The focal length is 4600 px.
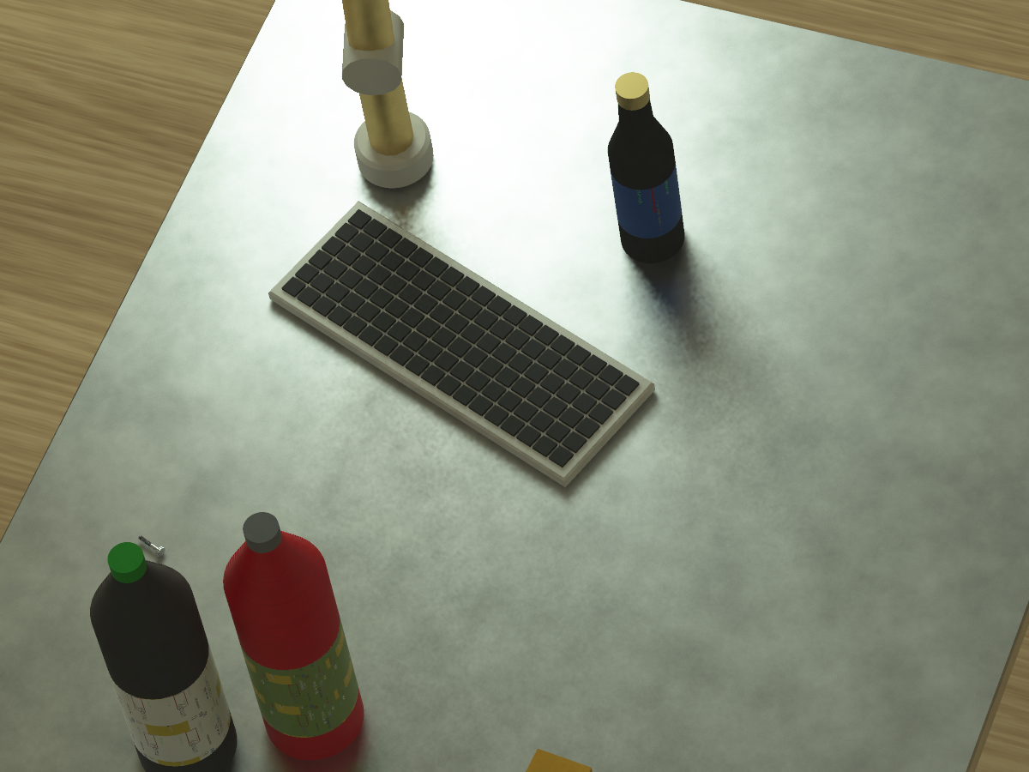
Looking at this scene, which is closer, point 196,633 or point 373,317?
point 196,633

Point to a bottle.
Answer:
[644,177]

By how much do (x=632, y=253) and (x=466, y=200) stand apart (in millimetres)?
176

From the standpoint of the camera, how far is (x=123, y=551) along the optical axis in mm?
3782

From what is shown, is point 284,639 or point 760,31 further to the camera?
point 760,31

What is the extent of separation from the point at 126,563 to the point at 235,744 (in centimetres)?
30.8

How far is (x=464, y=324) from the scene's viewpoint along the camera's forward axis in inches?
166.72

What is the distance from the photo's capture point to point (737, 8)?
5457 mm

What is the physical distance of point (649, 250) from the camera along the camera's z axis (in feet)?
13.962

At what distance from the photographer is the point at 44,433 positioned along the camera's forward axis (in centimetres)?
521.9

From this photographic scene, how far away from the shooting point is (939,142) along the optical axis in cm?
431.5

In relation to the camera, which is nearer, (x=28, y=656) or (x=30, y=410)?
(x=28, y=656)

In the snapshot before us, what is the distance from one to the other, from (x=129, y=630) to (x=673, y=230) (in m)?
0.726

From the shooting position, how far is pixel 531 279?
14.030 ft

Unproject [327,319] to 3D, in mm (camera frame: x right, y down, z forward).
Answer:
(-173, -62, 4258)

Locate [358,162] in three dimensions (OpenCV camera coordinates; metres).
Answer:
(-0.147, -0.211, 4.348)

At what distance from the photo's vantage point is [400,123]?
429.8cm

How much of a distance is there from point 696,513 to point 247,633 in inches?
18.70
